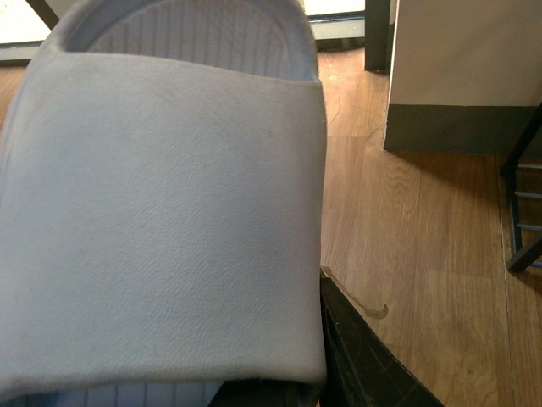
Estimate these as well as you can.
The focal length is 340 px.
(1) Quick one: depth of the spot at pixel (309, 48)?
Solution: 9.4 centimeters
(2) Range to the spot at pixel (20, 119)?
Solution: 7.5 centimeters
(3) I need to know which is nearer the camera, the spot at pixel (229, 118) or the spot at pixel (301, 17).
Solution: the spot at pixel (229, 118)
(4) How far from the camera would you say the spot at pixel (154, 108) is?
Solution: 6.9 centimeters
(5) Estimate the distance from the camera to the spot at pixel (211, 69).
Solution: 7.5 centimeters
